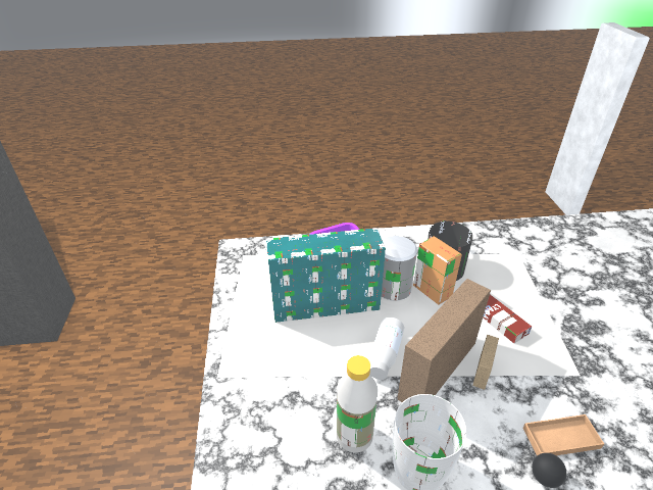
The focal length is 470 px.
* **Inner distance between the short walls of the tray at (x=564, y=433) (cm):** 9
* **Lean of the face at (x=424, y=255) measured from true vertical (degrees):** 1
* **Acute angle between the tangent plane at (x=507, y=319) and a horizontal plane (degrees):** 1
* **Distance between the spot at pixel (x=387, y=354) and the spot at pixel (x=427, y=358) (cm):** 13
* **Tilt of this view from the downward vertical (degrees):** 52
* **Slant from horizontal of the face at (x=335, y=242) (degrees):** 0
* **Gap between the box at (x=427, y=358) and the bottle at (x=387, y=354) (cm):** 3
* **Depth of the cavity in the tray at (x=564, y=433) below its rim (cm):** 1
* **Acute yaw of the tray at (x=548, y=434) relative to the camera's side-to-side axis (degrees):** 8
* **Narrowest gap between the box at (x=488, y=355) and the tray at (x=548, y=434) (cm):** 8
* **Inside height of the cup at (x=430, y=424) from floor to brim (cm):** 11
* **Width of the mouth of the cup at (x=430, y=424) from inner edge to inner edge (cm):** 9
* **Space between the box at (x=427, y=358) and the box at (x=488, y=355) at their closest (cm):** 2
